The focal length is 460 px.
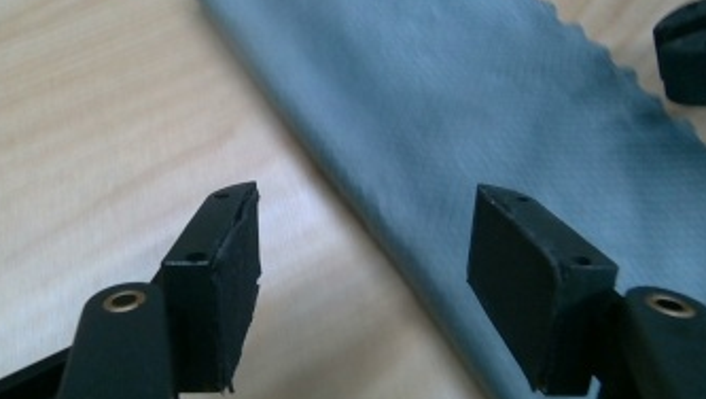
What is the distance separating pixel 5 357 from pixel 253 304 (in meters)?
0.066

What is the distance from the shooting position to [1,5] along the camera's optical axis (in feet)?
0.497

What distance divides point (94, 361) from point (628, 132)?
17.3cm

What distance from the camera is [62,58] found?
14.5 cm

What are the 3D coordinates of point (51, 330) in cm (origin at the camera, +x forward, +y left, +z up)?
(10.8, 7.4, -3.2)

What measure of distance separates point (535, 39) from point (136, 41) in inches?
5.80

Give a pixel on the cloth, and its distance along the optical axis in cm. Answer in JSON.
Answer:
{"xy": [509, 98], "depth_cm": 16.5}

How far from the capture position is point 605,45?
0.623 feet

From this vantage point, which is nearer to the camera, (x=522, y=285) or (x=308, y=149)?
(x=522, y=285)

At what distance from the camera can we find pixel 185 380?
7.2 centimetres

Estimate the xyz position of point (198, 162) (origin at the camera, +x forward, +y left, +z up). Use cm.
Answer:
(13.6, 4.7, 1.1)

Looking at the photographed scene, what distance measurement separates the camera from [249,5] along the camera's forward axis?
0.535 ft

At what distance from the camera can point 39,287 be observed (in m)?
0.112

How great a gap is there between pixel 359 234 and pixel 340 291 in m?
0.018

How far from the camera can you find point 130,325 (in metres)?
0.060

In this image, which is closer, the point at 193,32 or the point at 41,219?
the point at 41,219

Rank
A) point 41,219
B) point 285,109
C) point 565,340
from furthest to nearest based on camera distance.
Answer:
point 285,109
point 41,219
point 565,340

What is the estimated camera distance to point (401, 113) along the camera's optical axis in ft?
0.503
